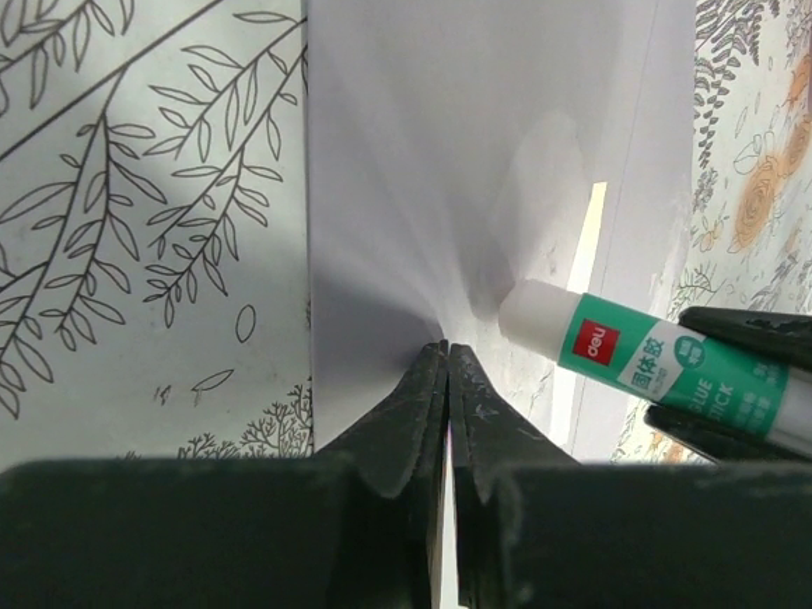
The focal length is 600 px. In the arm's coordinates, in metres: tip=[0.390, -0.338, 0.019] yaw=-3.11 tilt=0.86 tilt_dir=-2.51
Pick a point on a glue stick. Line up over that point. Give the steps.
Glue stick: at (672, 364)
Going straight down, the gripper lands at: (432, 346)
Gap right in the image ≈ 0.026 m
Gap up in the image ≈ 0.007 m (measured in the arm's xy plane; from this camera angle, the point appears below the landing spot)
Image right, in the arm's axes = (cos(yaw), sin(yaw)) = (cos(-3.11), sin(-3.11)) = (-1.000, -0.032)
Image up, in the arm's axes = (-sin(yaw), cos(yaw)) = (0.032, -1.000)
Move = gap right × image right + gap up × image up = 0.026 × (-1.000, -0.032) + 0.007 × (0.032, -1.000) = (-0.026, -0.008) m
Goal = tip + move = (0.390, -0.338) + (-0.026, -0.008) = (0.364, -0.346) m
Length of the move = √((-0.026)² + (-0.008)²) = 0.027 m
Lined up before the move (within 0.02 m)? 0.027 ≥ 0.02, so no
